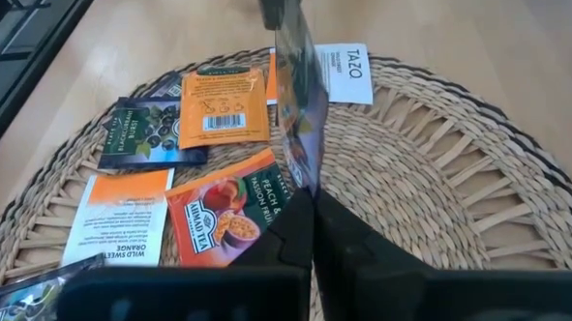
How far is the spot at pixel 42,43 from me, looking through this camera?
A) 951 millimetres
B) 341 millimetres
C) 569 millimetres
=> B
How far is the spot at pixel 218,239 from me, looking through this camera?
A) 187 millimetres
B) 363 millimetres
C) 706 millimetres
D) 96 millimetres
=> A
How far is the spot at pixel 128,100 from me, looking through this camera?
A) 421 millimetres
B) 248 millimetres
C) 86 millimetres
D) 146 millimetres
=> B
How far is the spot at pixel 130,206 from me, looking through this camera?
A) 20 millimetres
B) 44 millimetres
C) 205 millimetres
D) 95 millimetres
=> C
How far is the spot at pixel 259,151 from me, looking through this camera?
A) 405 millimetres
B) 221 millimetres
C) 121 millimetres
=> B
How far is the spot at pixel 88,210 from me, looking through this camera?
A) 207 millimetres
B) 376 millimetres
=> A
